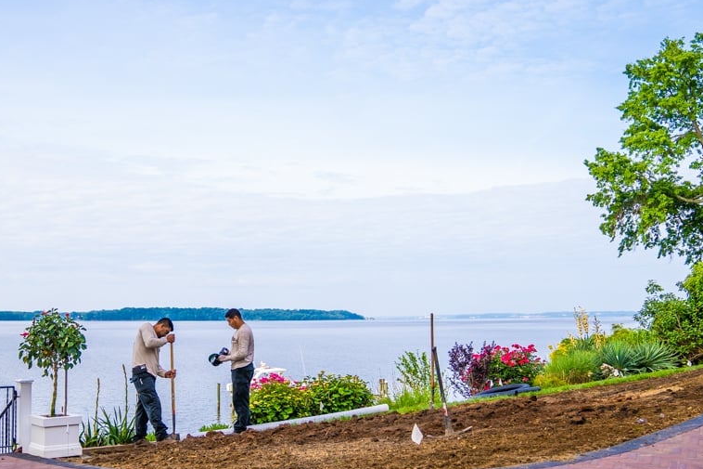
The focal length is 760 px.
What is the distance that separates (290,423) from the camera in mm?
13429

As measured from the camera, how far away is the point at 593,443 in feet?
31.1

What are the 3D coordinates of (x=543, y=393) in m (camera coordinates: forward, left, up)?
(15.07, -3.64, -3.04)

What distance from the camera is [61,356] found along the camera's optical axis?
36.6 feet

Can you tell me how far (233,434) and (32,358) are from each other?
344 centimetres

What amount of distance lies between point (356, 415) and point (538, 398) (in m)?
3.34

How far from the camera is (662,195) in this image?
2803 centimetres

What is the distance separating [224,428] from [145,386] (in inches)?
118

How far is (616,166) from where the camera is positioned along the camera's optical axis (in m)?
28.3

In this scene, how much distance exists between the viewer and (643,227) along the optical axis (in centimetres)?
2821

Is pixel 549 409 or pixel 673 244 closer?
pixel 549 409

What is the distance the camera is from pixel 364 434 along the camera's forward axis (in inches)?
465

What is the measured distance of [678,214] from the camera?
2950 cm

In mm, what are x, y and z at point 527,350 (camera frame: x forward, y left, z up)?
(19176, -4254, -2836)

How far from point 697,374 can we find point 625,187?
1511cm

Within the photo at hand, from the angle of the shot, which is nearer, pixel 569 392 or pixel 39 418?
pixel 39 418

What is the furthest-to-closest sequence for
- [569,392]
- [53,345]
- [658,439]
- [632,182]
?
[632,182] → [569,392] → [53,345] → [658,439]

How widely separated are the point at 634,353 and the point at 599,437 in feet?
30.9

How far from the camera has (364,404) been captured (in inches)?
622

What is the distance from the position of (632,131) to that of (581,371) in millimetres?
13393

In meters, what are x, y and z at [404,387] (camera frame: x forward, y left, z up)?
(17.49, -1.18, -3.46)

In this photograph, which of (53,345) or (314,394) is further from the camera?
(314,394)

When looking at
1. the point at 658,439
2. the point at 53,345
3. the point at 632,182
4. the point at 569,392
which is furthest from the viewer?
the point at 632,182
